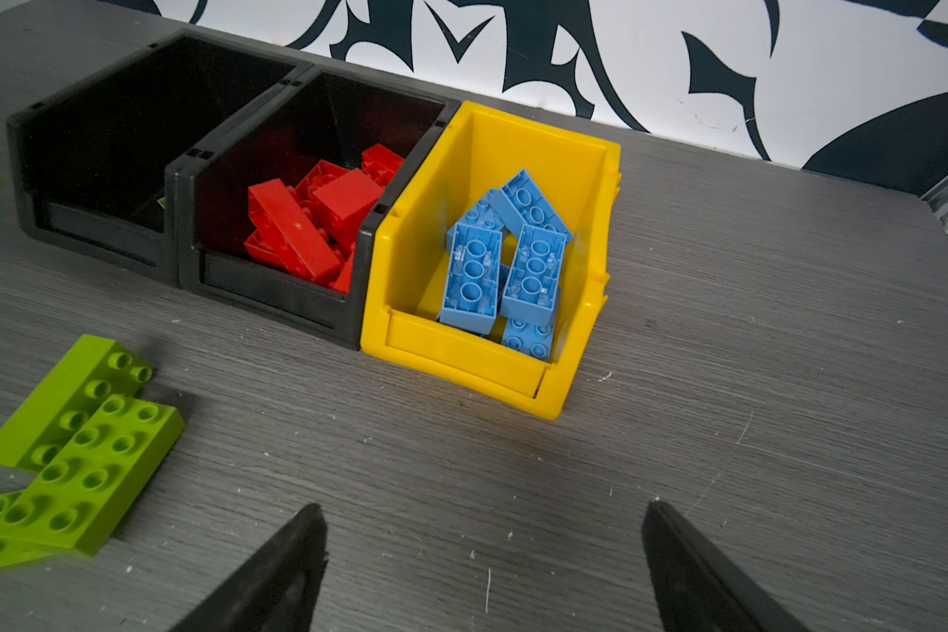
- What lateral offset separates the red lego at 289,231 from the gripper's fingertips? Give it in m. Round it.
= 0.12 to the left
- Report the distance the yellow container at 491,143 lies ahead of the fingertips along the gripper's heading. Give it in m. Round it. Number only.
= 0.24
- Please estimate how far the blue brick at 526,305 lies ahead of the gripper tips along its pointing axis. Give it in m. Round it. Number only.
= 0.13
- Which direction and how far sideways to align the fingertips with the black bin at 338,111? Give it in m. Round it.
= 0.12 to the left
- What advance is still needed to bring the fingertips level with the red lego at 289,231? Give it in m. Round it. Number only.
= 0.16
- How far does the TCP still need to travel forward to reach the level of the black bin at 338,111? Give it in m. Round it. Number only.
= 0.27
- Does the hand's line of travel pass the yellow container at a distance of 0.035 meters or less?
= No.
